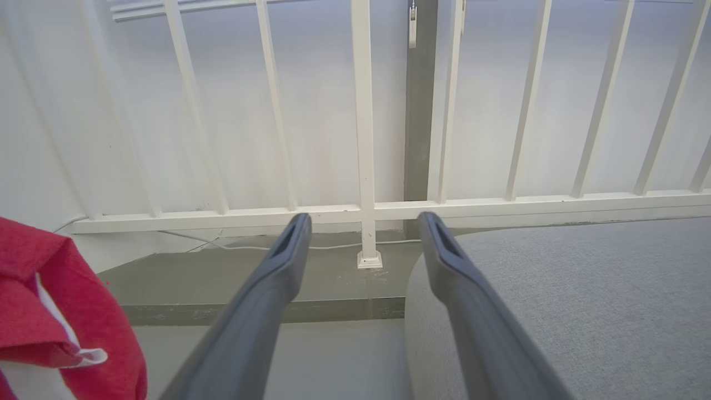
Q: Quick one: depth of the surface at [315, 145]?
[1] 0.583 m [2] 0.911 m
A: 2
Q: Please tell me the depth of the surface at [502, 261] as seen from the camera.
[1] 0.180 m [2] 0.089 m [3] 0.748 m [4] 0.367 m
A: 4
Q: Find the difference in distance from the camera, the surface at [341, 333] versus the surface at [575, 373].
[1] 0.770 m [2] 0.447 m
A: 2
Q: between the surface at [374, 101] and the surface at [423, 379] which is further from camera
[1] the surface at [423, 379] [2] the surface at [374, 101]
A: 2
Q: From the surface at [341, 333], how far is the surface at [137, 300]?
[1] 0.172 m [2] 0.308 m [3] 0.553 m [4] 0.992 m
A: 3
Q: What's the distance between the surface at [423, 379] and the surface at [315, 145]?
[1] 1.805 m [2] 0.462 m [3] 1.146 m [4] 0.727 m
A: 4
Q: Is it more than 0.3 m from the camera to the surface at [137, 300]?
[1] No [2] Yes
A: 2
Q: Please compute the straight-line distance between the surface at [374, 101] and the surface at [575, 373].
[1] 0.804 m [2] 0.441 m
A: 1
